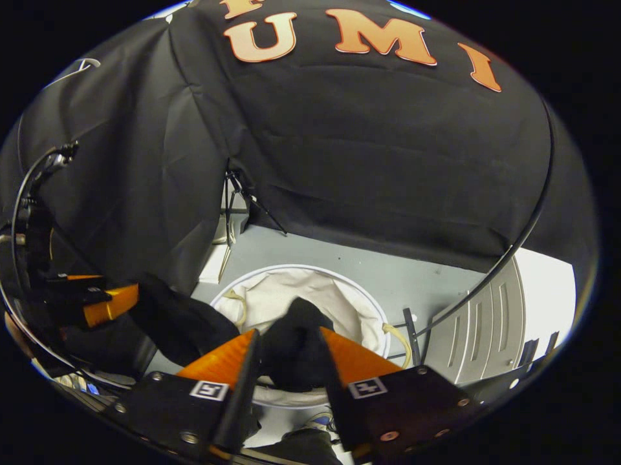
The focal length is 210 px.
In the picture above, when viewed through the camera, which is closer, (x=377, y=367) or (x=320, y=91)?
(x=377, y=367)

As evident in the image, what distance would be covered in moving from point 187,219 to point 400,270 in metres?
1.158

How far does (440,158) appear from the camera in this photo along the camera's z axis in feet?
2.233

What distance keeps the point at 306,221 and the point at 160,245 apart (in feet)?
2.739

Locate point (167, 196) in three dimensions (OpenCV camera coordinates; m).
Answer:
(-0.679, -0.204, 0.807)

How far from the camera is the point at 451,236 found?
0.903m

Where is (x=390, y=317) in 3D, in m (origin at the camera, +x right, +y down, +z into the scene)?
(0.388, 0.444, 0.849)

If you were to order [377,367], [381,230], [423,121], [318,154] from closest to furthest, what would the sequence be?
1. [377,367]
2. [423,121]
3. [318,154]
4. [381,230]

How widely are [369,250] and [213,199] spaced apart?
2.913 feet

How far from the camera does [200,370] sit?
0.075 meters

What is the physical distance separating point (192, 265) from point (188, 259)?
5.1 centimetres

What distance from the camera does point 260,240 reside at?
45.51 inches

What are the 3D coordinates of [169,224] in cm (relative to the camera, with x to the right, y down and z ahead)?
(-73.2, -5.3, 90.3)

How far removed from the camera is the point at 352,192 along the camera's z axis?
0.926 m

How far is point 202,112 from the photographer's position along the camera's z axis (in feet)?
2.369

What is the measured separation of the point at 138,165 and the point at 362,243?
119.6 centimetres

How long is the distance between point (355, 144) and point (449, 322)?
900 mm

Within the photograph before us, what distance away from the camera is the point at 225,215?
1150mm

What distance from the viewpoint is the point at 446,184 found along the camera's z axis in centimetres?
74.5

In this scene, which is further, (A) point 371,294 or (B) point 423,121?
(A) point 371,294

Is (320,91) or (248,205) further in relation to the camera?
(248,205)

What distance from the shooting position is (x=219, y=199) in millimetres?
1033

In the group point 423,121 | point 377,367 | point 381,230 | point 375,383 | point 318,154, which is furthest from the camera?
point 381,230
